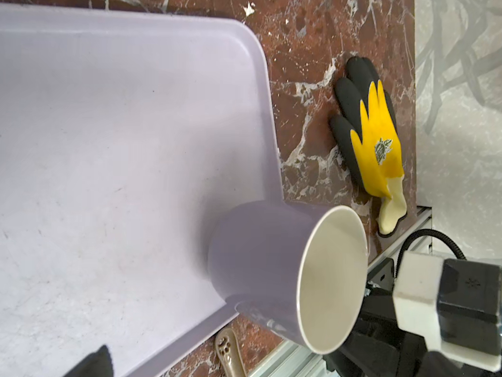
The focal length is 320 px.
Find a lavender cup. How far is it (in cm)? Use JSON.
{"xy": [254, 258], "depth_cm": 20.9}
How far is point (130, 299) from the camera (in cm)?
21.8
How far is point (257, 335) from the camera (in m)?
0.317
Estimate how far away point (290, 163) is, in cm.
33.9
